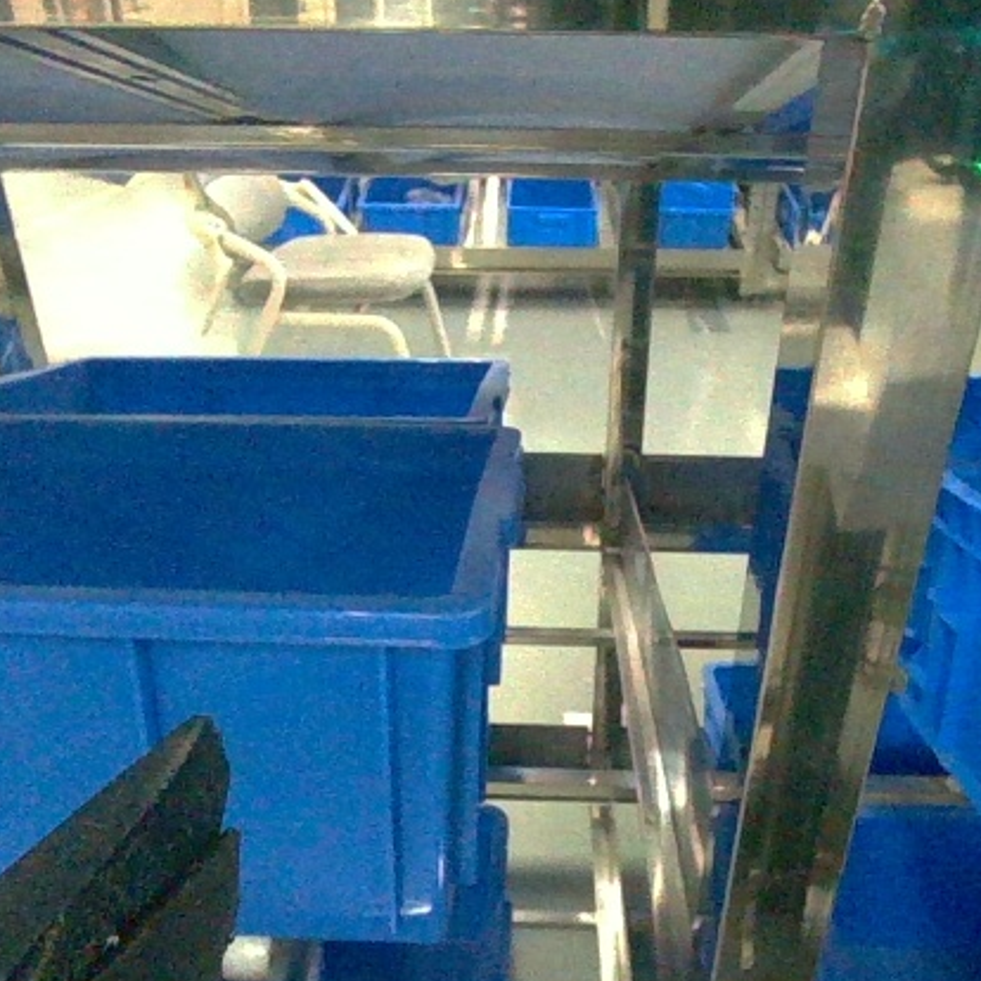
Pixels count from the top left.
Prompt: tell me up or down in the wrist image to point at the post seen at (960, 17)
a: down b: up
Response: b

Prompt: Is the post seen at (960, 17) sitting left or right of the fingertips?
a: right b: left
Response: a

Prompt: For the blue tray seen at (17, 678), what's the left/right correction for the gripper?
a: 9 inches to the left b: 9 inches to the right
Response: a

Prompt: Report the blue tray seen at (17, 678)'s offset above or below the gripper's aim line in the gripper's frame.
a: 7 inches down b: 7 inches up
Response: a

